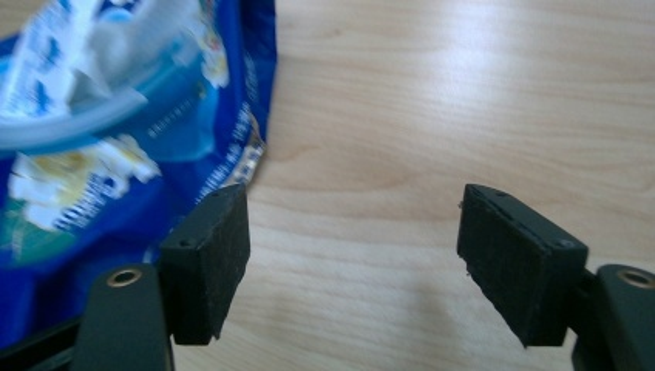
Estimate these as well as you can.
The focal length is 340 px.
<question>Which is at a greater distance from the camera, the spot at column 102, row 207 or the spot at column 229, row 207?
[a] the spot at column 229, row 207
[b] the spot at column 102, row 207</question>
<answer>[b] the spot at column 102, row 207</answer>
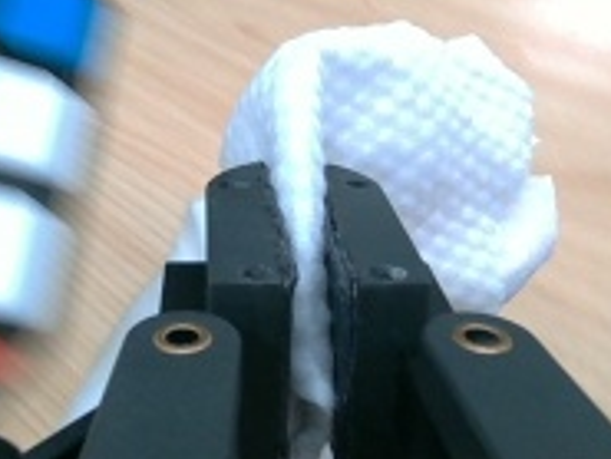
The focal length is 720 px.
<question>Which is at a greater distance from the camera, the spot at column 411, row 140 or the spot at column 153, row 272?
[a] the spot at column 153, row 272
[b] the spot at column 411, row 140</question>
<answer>[a] the spot at column 153, row 272</answer>
